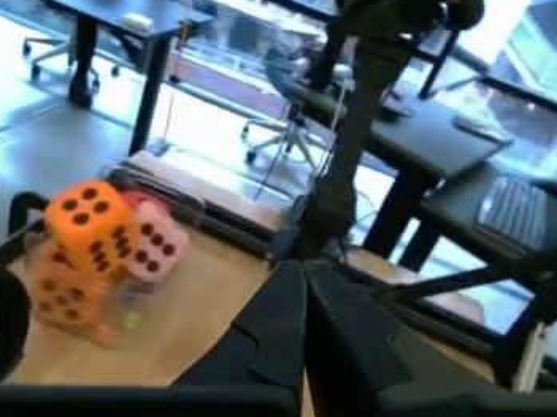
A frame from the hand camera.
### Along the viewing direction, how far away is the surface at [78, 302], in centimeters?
60.5

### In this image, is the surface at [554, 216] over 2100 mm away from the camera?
Nope.

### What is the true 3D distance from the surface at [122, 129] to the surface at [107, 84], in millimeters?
573

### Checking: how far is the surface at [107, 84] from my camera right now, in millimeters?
3398

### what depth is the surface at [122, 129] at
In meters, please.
3.021

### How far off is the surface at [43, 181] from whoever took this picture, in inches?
94.6

